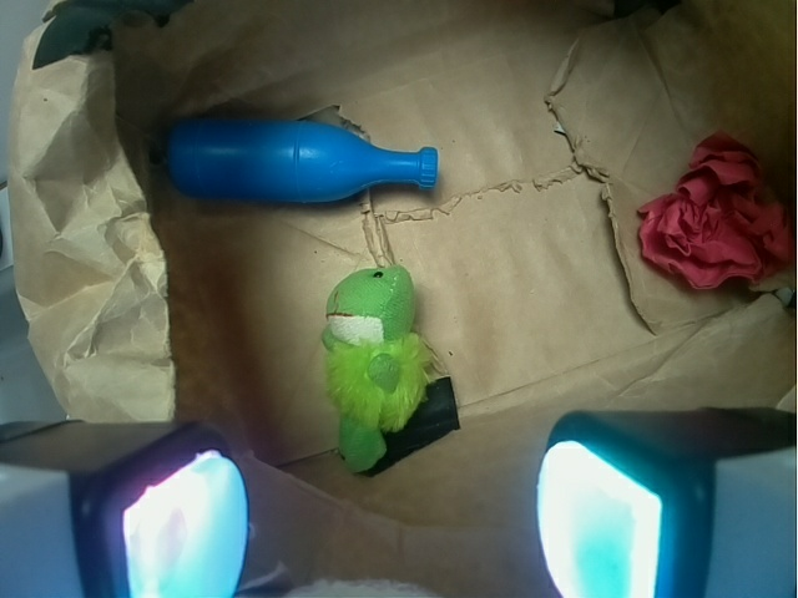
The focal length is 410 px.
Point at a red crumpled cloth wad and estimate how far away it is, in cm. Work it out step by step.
Pixel: (718, 214)
Opposite edges: (646, 261), (768, 191)
Apparent span = sqrt((768 - 646)^2 + (261 - 191)^2) = 141 px
Real span ≈ 5.3 cm
Depth = focal length * real span / apparent span = 410 * 5.3 / 141 = 15.4 cm
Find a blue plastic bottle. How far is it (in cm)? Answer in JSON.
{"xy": [291, 162], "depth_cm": 16.7}
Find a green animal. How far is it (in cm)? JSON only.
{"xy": [372, 354], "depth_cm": 15.3}
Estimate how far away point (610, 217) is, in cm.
18.2
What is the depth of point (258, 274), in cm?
19.4
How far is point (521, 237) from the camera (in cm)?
19.3
